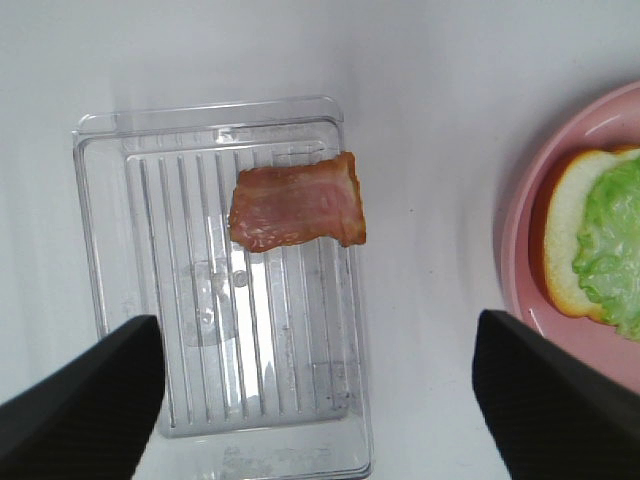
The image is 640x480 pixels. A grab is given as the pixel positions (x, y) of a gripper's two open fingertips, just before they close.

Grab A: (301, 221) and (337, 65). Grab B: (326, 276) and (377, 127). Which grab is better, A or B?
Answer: B

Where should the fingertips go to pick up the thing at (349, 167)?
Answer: [[315, 204], [378, 195]]

